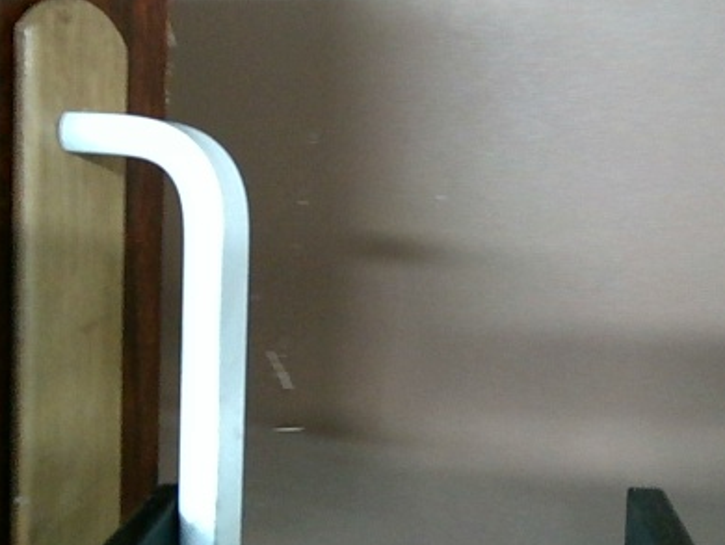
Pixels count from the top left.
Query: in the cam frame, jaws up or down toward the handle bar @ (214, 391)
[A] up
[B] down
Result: A
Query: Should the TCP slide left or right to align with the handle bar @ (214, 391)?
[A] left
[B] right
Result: A
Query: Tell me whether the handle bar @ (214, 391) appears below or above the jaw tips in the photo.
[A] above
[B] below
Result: A
